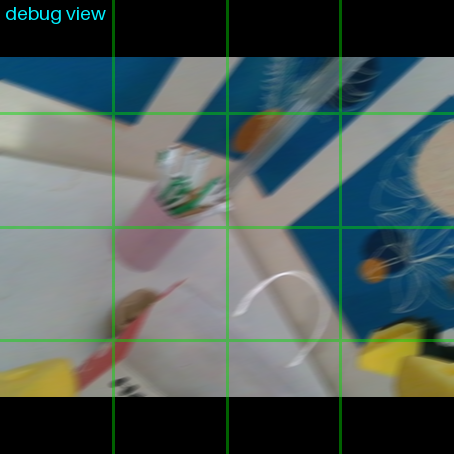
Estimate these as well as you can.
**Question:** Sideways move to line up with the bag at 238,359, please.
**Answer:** 0.6 cm to the right

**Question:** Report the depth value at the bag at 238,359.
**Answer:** 33.8 cm

